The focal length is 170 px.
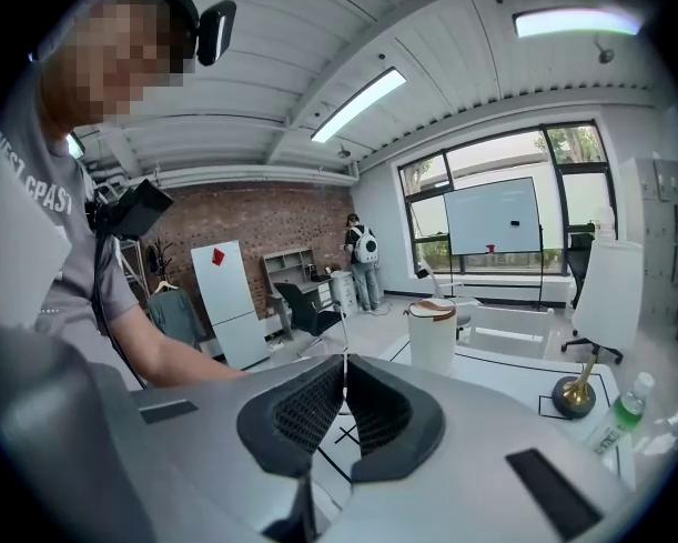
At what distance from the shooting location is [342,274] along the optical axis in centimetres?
288.2

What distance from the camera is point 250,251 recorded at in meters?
2.41

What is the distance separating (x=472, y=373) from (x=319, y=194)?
3464 millimetres

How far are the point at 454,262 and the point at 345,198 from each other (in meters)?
2.64

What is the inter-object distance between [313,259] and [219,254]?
1.61 meters

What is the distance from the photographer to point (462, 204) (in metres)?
1.87

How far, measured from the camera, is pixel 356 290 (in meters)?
3.09

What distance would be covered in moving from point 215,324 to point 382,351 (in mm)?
1906

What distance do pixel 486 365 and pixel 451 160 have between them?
129.20 inches

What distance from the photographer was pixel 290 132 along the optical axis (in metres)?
1.67

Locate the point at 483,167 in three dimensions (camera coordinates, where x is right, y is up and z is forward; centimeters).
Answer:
(233.2, 171.7, 193.8)

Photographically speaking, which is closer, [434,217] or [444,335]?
[444,335]

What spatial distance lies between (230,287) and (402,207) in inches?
124.22

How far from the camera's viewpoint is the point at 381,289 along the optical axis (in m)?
3.76

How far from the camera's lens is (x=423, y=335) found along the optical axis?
1.331 ft

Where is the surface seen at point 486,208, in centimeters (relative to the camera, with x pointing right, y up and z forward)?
(188.4, 82.1, 164.4)

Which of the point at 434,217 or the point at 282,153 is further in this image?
the point at 434,217

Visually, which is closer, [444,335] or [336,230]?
[444,335]

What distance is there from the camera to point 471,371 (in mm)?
385

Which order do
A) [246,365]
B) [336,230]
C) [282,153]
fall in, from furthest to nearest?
1. [336,230]
2. [282,153]
3. [246,365]

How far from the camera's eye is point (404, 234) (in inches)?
121.70

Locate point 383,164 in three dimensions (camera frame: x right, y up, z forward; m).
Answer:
(0.882, 2.158, 2.994)

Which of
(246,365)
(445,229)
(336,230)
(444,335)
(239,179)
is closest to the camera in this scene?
(444,335)
